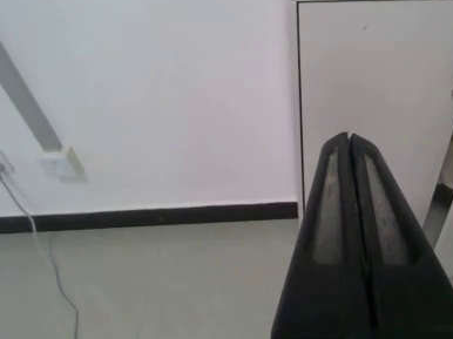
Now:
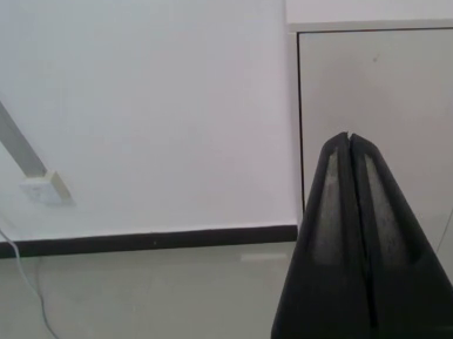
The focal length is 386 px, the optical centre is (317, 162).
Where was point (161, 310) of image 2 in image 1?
[169, 280]
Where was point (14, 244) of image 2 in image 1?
[32, 218]
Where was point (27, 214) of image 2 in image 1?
[43, 188]
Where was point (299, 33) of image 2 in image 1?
[299, 2]
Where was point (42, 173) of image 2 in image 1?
[58, 147]
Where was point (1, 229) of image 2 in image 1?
[20, 203]
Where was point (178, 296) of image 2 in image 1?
[185, 267]
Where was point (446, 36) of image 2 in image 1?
[427, 7]
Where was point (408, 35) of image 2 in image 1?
[394, 6]
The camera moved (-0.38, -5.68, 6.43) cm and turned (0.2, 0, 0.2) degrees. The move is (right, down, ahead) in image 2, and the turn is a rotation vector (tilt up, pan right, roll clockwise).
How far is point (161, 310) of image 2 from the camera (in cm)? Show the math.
In image 1: (169, 280)
Lens distortion: small
Without the rotation = (169, 280) rotated by (-0.2, 0, -0.2) degrees = (169, 282)
Disparity in y = 282 - 310 = -28 px
Pixels from centre = 282 - 162 = 120 px
Depth = (focal length * move down - pixels from centre * move ahead) / disparity = (386 * (-5.68) - 120 * 6.43) / (-28) = (-2192.48 - 771.6) / (-28) = -2964.08 / (-28) = 105.9 cm
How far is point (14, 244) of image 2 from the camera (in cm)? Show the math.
In image 1: (32, 218)
Lens distortion: small
Without the rotation = (32, 218) rotated by (-0.2, 0, -0.2) degrees = (32, 220)
Disparity in y = 220 - 244 = -24 px
Pixels from centre = 220 - 162 = 58 px
Depth = (focal length * move down - pixels from centre * move ahead) / disparity = (386 * (-5.68) - 58 * 6.43) / (-24) = (-2192.48 - 372.94) / (-24) = -2565.42 / (-24) = 106.9 cm
